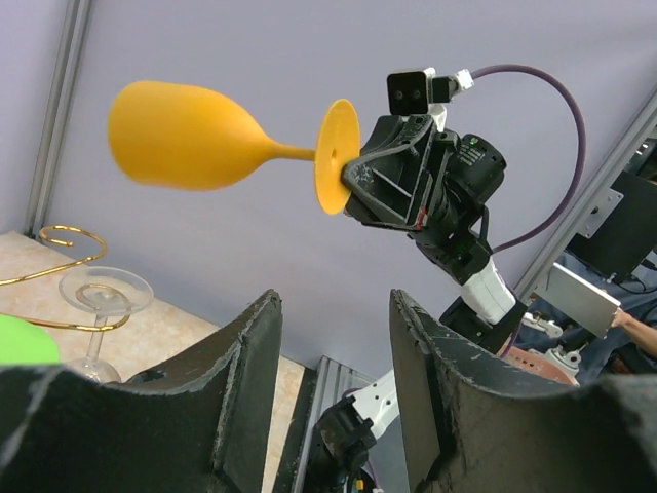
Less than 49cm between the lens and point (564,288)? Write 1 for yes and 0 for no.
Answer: 0
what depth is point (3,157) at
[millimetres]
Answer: It's about 762mm away.
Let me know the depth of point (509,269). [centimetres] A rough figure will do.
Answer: Depth: 83cm.
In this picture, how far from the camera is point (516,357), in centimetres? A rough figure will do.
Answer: I'd estimate 105cm.
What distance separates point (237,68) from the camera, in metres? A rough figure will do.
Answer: The camera is 0.76m from point (237,68).
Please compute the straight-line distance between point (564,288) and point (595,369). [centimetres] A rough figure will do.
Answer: Around 57cm, point to point.
